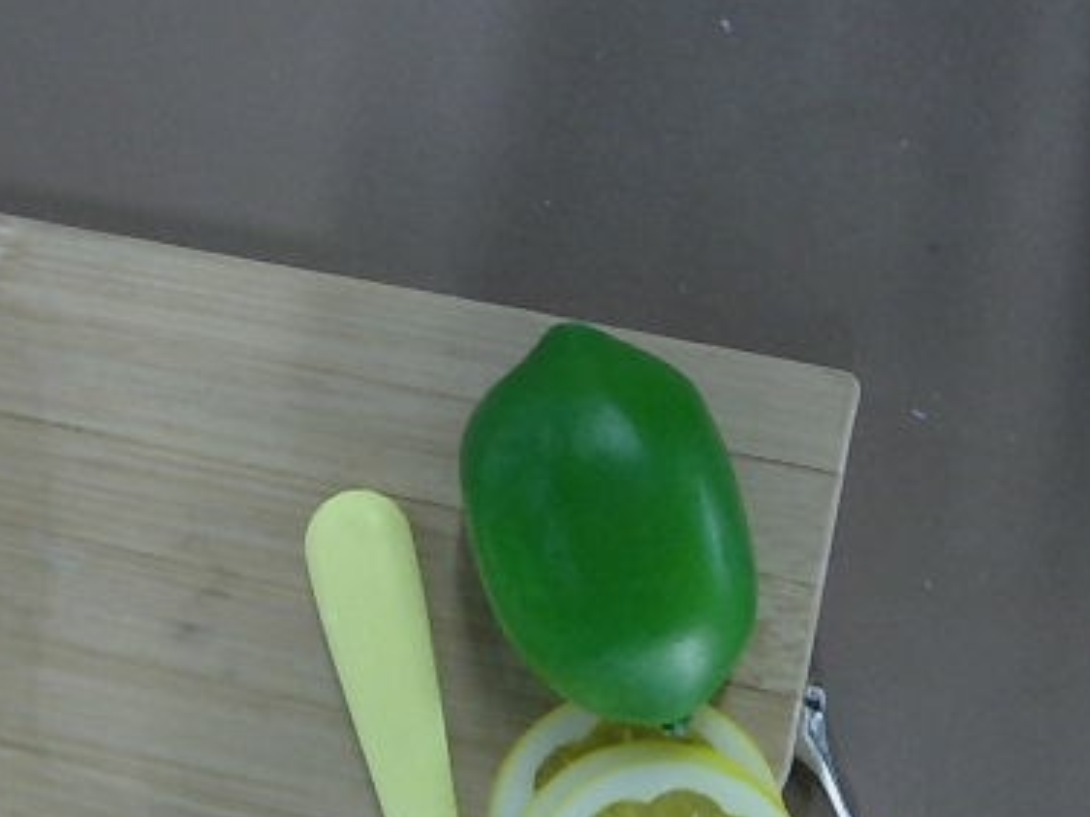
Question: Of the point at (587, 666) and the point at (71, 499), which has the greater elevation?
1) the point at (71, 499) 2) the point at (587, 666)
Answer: 2

